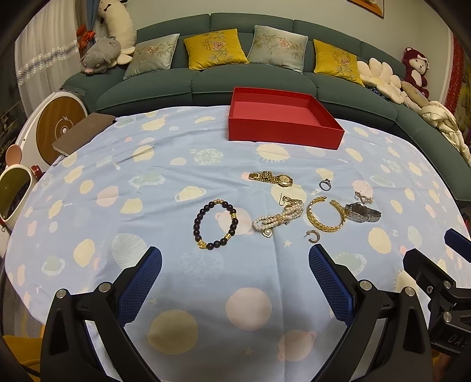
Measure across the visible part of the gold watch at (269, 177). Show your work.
Real size: about 6.8 cm
Edge pixels: (250, 173), (292, 182)
Size in the image = sqrt((292 - 250)^2 + (182 - 173)^2) = 43 px
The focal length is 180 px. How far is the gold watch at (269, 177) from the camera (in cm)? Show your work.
Distance = focal length * real size / size in the image = 180 * 6.8 / 43 = 28.5 cm
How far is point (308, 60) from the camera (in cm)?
103.3
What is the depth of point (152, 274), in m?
0.10
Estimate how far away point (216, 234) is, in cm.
21.6
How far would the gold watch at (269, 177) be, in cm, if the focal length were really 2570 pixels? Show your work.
Distance = focal length * real size / size in the image = 2570 * 6.8 / 43 = 406.4 cm
